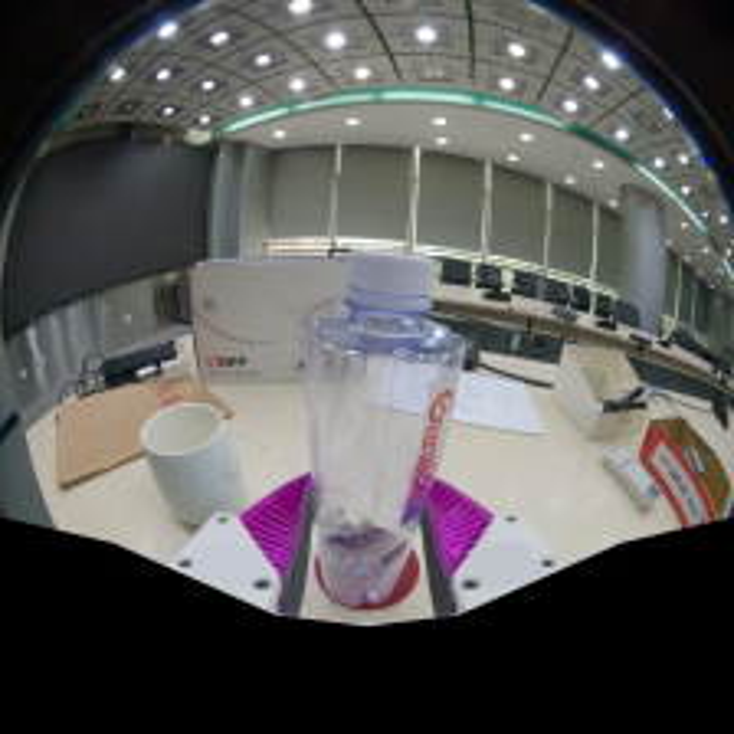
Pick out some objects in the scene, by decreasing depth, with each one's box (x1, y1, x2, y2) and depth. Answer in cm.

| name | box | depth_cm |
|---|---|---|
| black office chair | [442, 259, 472, 285] | 457.7 |
| black office chair | [475, 262, 511, 301] | 452.5 |
| black office chair | [541, 279, 570, 308] | 437.3 |
| black office chair | [514, 272, 541, 298] | 435.5 |
| black office chair | [570, 285, 590, 311] | 435.4 |
| black office chair | [593, 292, 613, 318] | 434.8 |
| white paper sheet | [452, 374, 544, 436] | 48.6 |
| white cardboard box | [190, 256, 347, 383] | 44.7 |
| white open box | [554, 344, 649, 439] | 44.1 |
| white mug | [141, 403, 242, 524] | 24.0 |
| red round coaster | [315, 550, 419, 609] | 18.9 |

